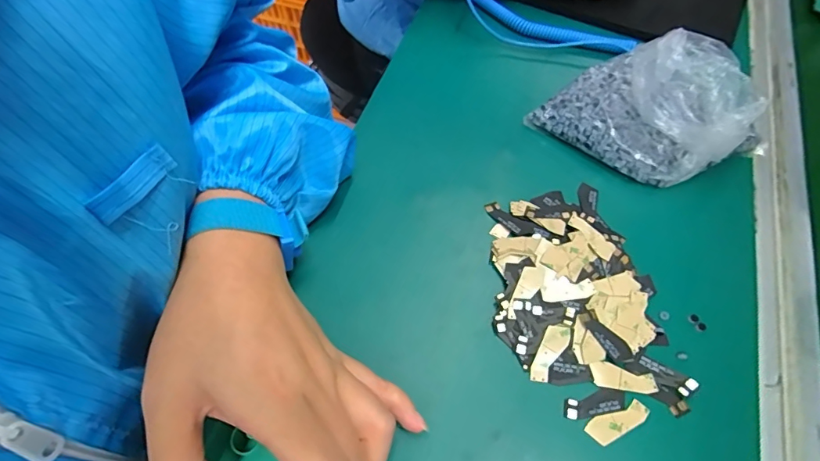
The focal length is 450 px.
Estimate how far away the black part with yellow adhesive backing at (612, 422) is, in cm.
25.2
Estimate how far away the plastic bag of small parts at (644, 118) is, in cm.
34.0
